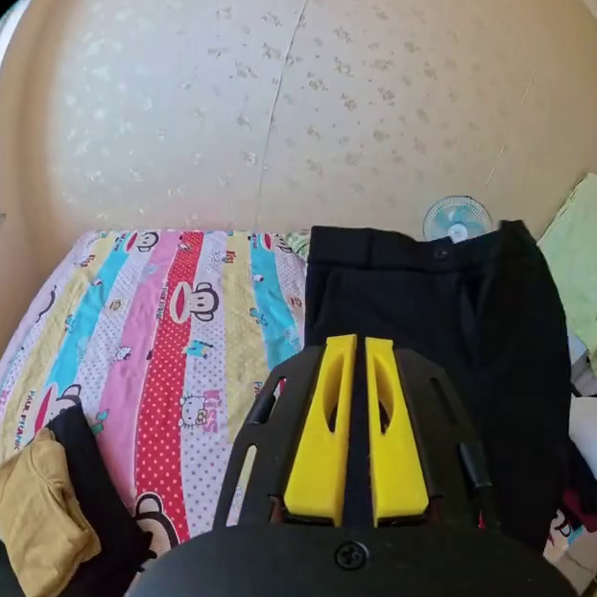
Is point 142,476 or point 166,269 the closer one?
point 142,476

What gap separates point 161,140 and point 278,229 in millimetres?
731

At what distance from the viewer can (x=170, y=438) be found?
0.520 meters

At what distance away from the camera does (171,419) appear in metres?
0.555

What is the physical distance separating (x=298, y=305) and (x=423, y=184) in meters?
0.990

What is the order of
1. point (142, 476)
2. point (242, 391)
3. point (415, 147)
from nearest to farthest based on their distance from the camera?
point (142, 476) → point (242, 391) → point (415, 147)

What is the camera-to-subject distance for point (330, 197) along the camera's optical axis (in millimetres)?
1329

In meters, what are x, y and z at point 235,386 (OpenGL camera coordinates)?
(-0.162, -0.210, -0.650)

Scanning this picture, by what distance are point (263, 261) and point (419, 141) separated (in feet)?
3.179

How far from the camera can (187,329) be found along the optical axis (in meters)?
0.794

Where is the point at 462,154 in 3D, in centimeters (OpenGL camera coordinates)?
(82.5, 83.4, -120.4)

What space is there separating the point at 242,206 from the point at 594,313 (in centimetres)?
222.6

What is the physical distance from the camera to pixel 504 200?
1.353 metres

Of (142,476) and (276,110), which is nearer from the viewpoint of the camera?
(142,476)

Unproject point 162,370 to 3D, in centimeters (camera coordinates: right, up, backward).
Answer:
(-36.3, -16.9, -66.4)

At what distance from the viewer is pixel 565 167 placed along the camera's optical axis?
46.05 inches

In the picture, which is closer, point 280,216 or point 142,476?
point 142,476

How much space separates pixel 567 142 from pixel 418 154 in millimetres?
1177

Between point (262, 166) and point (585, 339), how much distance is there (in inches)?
86.18

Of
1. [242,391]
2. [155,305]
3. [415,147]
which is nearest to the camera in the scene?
[242,391]

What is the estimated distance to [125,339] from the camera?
2.400 ft

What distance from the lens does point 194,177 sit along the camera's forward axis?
1209 mm

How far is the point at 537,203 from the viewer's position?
135.6 centimetres
